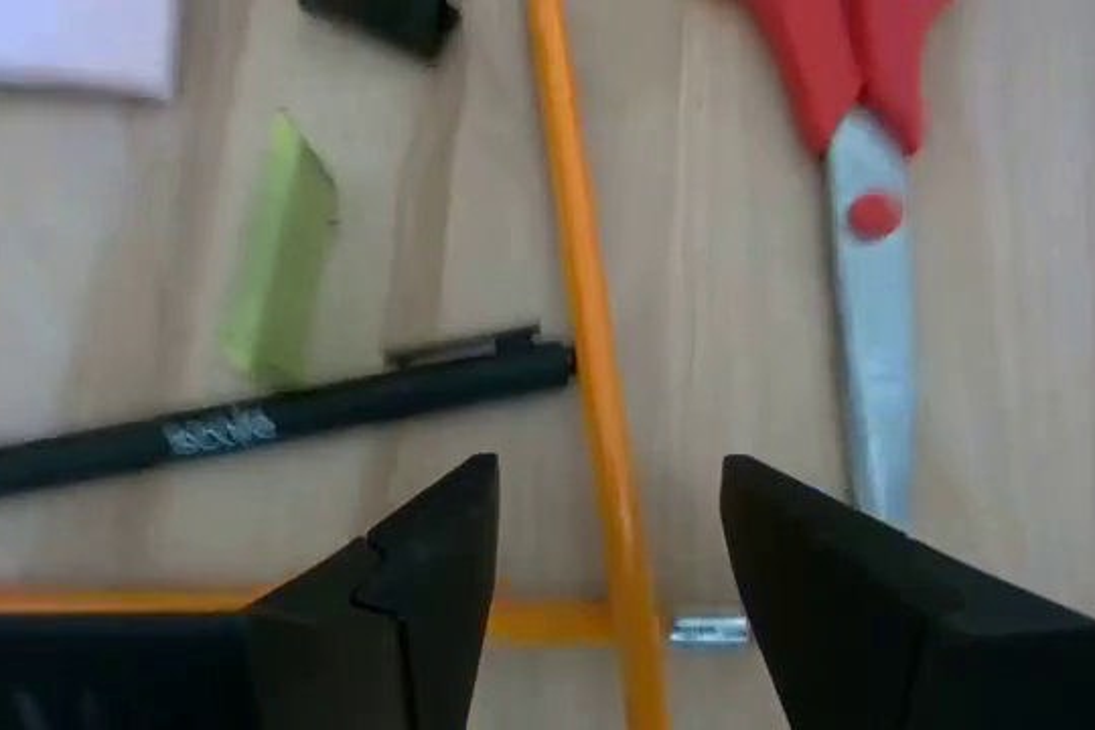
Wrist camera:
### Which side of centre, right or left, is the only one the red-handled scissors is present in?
right

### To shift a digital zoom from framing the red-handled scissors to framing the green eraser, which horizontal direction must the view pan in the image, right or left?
left

